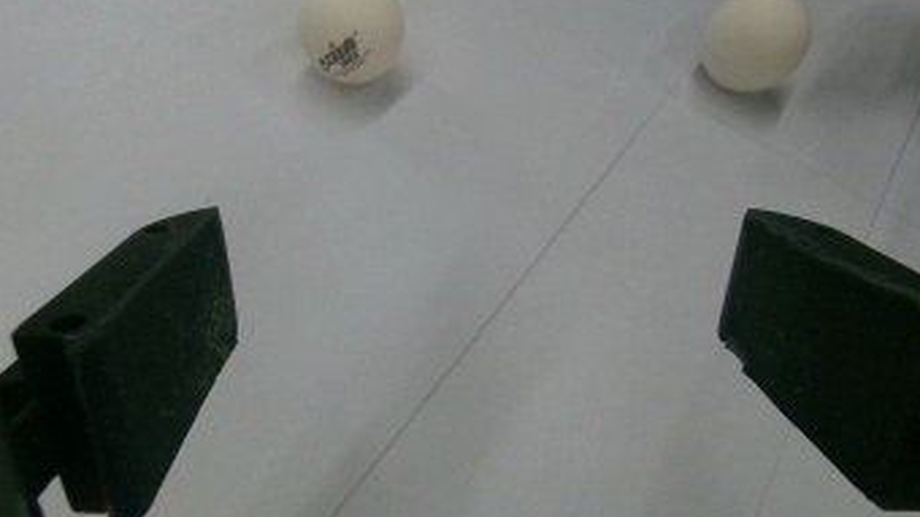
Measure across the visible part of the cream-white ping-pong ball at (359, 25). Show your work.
Actual span ≈ 3.6 cm
Endpoints: (299, 25), (401, 25)
Apparent span = 401 − 299 = 102 px
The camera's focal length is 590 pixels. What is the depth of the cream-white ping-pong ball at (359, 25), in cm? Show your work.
Distance = focal length × actual span / apparent span = 590 × 3.6 / 102 = 20.8 cm
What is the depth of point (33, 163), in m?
0.19
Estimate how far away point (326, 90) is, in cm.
22.7
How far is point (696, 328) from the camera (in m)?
0.19
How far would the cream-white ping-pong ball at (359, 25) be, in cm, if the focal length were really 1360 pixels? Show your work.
Distance = focal length × actual span / apparent span = 1360 × 3.6 / 102 = 48.0 cm
